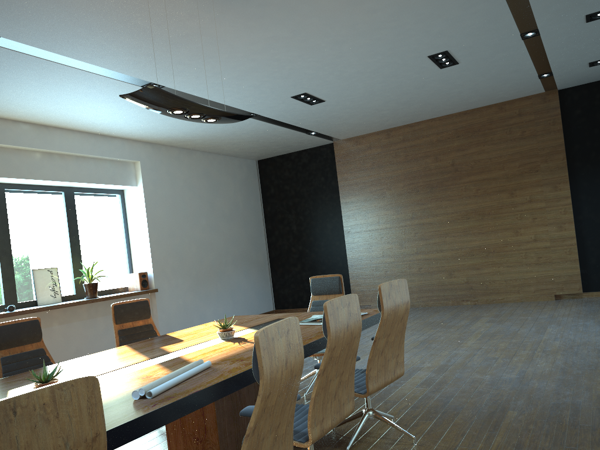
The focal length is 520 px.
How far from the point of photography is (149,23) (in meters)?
4.93

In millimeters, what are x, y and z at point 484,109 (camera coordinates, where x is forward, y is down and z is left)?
(9740, -2611, -3469)

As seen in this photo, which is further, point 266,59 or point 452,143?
point 452,143

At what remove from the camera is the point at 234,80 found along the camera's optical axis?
6755 millimetres

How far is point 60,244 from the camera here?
8311 millimetres

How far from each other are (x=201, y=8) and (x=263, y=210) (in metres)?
7.82

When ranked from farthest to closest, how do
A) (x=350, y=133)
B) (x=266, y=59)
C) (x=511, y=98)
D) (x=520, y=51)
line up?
1. (x=350, y=133)
2. (x=511, y=98)
3. (x=520, y=51)
4. (x=266, y=59)

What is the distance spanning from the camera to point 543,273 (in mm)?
9391

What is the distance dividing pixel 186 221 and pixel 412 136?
4.83m

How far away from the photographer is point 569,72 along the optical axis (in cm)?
819

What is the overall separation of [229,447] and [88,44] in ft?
13.6

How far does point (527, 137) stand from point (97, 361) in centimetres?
846

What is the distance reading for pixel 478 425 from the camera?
12.3 ft

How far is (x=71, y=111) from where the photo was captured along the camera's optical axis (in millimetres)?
7219

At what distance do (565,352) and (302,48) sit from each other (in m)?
4.43

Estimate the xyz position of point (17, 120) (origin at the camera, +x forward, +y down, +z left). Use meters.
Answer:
(7.33, -1.82, 3.98)

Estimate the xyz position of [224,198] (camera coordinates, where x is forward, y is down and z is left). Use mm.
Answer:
(11268, -1087, 1635)

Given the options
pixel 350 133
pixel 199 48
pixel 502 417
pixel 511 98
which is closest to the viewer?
pixel 502 417

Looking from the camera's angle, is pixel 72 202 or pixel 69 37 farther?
pixel 72 202

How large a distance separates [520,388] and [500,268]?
18.5 ft

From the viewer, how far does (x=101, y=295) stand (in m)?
8.86

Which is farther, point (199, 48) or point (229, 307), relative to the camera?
point (229, 307)

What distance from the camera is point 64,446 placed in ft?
4.40
